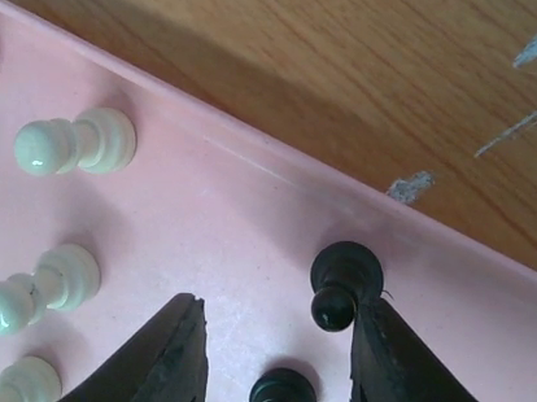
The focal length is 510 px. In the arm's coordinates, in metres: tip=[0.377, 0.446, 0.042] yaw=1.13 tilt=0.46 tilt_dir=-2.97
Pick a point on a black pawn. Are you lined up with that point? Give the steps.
Black pawn: pixel (348, 275)
Spot straight below the gripper: (310, 286)
Error right in the picture ≈ 0.010 m
Error up in the picture ≈ 0.006 m
Picture right, in the arm's axes = (cos(yaw), sin(yaw)) = (cos(1.13), sin(1.13)) = (0.427, 0.904)
Picture up, in the arm's axes = (-sin(yaw), cos(yaw)) = (-0.904, 0.427)
Move = error right * picture right + error up * picture up = 0.010 * (0.427, 0.904) + 0.006 * (-0.904, 0.427) = (-0.001, 0.012) m
New position = tip + move = (0.377, 0.446) + (-0.001, 0.012) = (0.376, 0.458) m
Distance to move = sqrt((-0.001)^2 + 0.012^2) = 0.012 m
Lined up (within 0.02 m)? 0.012 < 0.02, so yes
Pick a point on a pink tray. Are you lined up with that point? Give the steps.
Pink tray: pixel (221, 215)
Spot straight below the gripper: (310, 286)
Error right in the picture ≈ -0.022 m
Error up in the picture ≈ 0.015 m
Picture right, in the arm's axes = (cos(yaw), sin(yaw)) = (cos(1.13), sin(1.13)) = (0.427, 0.904)
Picture up, in the arm's axes = (-sin(yaw), cos(yaw)) = (-0.904, 0.427)
Move = error right * picture right + error up * picture up = -0.022 * (0.427, 0.904) + 0.015 * (-0.904, 0.427) = (-0.023, -0.013) m
New position = tip + move = (0.377, 0.446) + (-0.023, -0.013) = (0.354, 0.433) m
Distance to move = sqrt((-0.023)^2 + (-0.013)^2) = 0.026 m
Lined up (within 0.02 m)? 0.026 >= 0.02, so no
